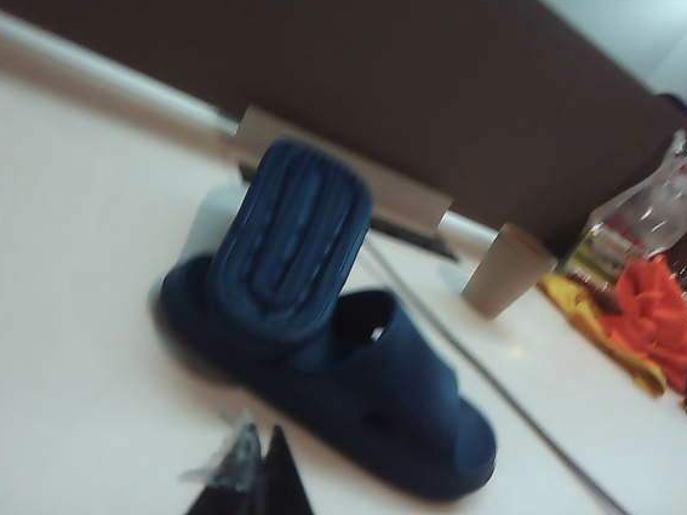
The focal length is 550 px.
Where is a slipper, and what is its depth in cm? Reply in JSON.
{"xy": [345, 364], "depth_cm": 37.3}
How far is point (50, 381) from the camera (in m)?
0.299
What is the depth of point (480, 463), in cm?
39.4
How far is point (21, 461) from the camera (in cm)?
25.8
